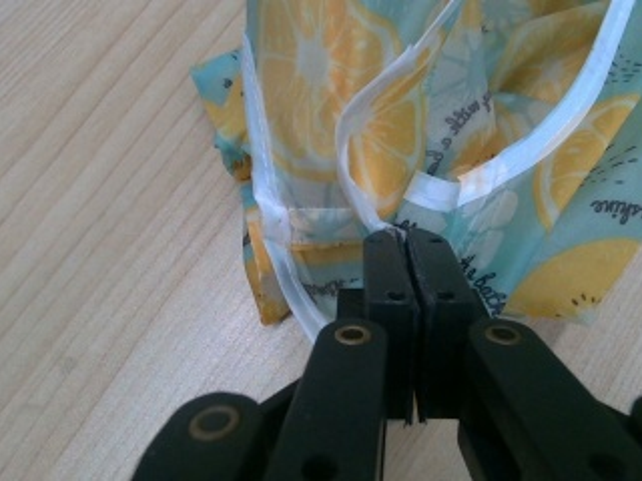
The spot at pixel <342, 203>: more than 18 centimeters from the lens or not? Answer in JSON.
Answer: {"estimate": false}
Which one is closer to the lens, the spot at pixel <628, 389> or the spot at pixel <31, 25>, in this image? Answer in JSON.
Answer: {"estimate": "spot at pixel <628, 389>"}
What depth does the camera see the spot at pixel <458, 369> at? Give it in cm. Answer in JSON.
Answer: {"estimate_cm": 7.8}
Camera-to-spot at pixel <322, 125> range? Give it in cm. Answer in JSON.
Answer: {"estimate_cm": 12.5}
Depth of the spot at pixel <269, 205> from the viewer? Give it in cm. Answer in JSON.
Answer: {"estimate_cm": 11.9}
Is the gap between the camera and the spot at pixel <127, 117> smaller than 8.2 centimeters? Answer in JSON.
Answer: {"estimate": false}
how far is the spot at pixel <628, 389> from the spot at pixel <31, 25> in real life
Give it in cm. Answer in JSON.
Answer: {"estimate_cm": 24.5}
